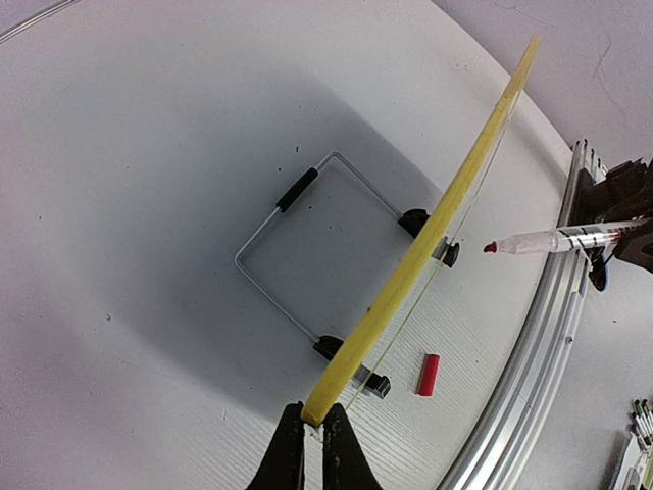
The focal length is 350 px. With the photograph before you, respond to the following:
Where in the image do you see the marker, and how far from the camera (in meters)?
[556, 241], 0.117 meters

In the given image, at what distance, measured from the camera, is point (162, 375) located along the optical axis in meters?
0.234

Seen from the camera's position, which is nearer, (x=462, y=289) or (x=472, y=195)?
(x=462, y=289)

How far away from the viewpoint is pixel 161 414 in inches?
8.80

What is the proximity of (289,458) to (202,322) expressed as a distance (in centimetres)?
21.2

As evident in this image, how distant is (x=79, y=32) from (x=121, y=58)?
0.281 ft

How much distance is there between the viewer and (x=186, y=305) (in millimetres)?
258

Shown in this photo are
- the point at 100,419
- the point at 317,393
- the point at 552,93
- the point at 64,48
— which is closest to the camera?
the point at 317,393

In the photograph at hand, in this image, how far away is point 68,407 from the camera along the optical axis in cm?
19.8

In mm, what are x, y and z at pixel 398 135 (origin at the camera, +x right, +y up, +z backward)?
(97, 124, -396)

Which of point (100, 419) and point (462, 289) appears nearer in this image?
point (100, 419)

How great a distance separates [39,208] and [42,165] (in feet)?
0.142

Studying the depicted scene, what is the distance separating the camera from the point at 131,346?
0.232 meters

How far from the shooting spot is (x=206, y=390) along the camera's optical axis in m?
0.242

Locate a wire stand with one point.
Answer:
[298, 190]

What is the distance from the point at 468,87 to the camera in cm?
49.8

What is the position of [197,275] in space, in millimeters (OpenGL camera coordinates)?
(-97, -29, -269)

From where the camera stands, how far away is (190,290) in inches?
10.35

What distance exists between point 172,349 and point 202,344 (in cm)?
2.4
